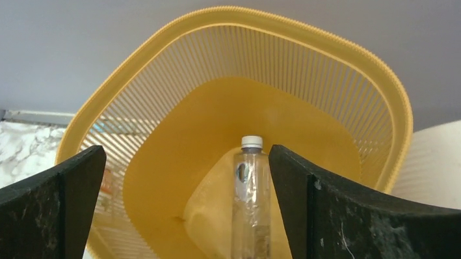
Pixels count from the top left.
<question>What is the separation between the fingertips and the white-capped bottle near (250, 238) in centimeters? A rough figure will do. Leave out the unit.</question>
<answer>26</answer>
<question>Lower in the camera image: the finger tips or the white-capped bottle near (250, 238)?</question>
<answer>the white-capped bottle near (250, 238)</answer>
